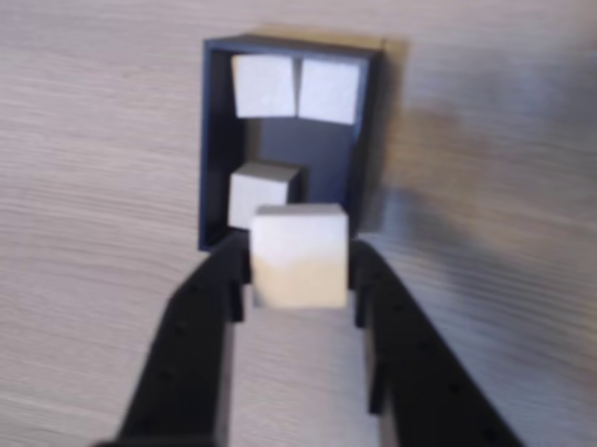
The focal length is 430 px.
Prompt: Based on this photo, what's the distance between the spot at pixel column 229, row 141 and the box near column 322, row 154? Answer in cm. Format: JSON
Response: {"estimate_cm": 4.0}

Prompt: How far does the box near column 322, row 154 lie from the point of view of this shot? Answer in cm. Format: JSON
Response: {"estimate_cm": 18.1}

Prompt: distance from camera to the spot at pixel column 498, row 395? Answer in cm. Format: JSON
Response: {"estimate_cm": 19.2}

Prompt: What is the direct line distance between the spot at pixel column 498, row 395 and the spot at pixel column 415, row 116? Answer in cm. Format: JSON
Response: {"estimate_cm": 15.5}

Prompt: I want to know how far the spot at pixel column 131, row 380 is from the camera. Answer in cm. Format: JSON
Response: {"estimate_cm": 25.8}

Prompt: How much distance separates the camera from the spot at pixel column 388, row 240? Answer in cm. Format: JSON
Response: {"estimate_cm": 18.8}

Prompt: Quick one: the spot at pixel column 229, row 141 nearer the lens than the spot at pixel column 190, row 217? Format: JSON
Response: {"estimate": true}

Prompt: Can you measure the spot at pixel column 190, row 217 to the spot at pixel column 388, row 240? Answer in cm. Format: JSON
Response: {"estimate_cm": 9.9}

